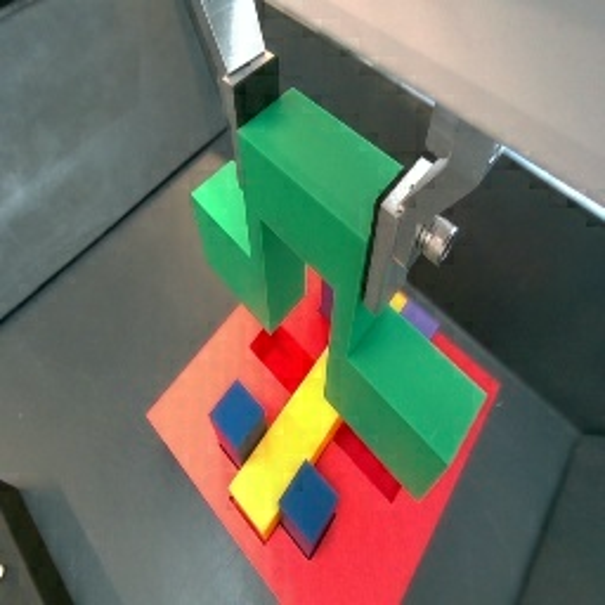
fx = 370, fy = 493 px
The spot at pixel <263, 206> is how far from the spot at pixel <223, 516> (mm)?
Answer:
About 215 mm
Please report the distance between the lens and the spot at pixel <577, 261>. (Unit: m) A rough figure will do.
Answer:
About 0.30 m
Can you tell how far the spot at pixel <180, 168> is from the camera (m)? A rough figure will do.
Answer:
About 0.53 m
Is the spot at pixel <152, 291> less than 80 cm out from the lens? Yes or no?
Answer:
Yes
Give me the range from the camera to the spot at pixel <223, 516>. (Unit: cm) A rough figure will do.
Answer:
About 29 cm
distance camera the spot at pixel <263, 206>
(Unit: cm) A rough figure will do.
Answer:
About 16 cm
